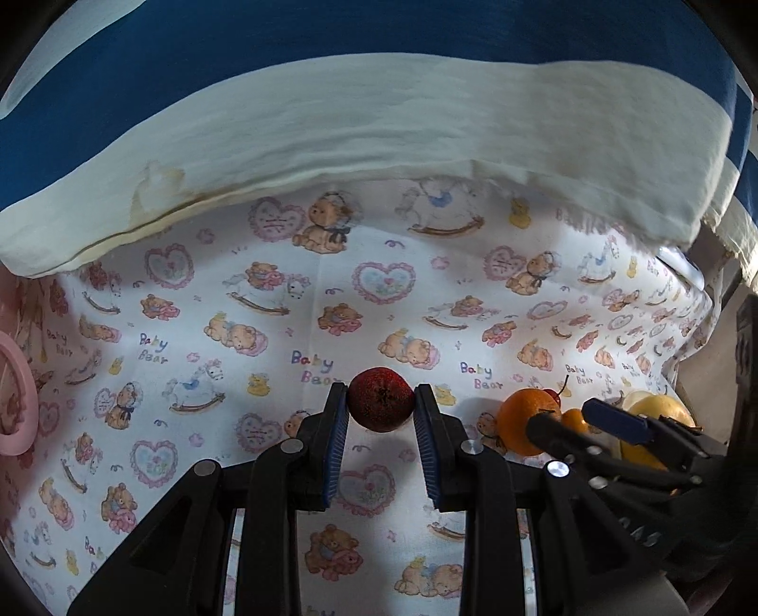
**Question:** How wide do my fingers need to spread to hold the small dark red fruit at 380,398?
**Answer:** About 2.7 cm

**Question:** Which is closer to where the photo was taken from, the orange fruit at 522,405 or the small dark red fruit at 380,398?
**Answer:** The small dark red fruit

